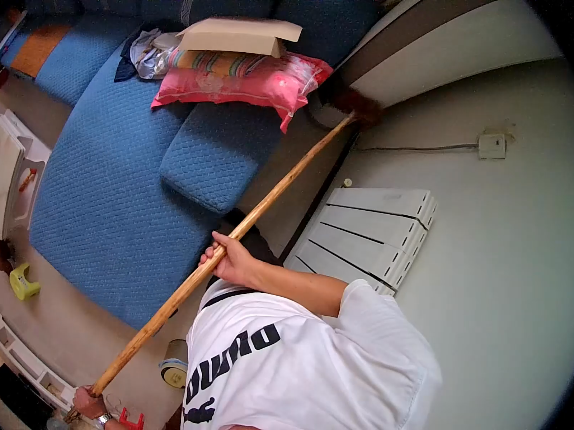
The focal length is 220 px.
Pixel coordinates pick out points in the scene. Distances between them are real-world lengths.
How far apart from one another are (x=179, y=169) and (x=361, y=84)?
876mm

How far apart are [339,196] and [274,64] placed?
594 mm

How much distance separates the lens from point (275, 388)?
0.589 feet

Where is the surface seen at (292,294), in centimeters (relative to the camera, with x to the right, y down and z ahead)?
(1.2, 15.6, 41.4)

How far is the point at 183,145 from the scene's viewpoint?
771 mm

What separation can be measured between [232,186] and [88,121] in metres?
0.847

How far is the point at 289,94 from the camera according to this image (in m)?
0.633

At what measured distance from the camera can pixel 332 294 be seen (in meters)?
0.396

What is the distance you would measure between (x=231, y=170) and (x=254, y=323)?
24.52 inches

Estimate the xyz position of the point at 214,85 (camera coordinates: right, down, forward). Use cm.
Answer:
(-25.3, -47.7, 67.5)

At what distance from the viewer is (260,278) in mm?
428

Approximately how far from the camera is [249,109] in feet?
2.734

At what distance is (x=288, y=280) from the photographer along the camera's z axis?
41.5 centimetres

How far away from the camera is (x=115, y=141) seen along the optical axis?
73.3 centimetres

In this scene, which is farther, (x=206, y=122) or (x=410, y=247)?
(x=206, y=122)

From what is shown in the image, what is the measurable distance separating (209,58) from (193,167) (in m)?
0.430

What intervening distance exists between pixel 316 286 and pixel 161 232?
731 millimetres

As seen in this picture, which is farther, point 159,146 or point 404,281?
point 159,146

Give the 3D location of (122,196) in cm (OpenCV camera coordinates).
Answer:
(-72.1, -8.8, 77.5)

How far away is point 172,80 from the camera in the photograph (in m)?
0.696

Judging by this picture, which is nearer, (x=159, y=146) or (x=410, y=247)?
(x=410, y=247)
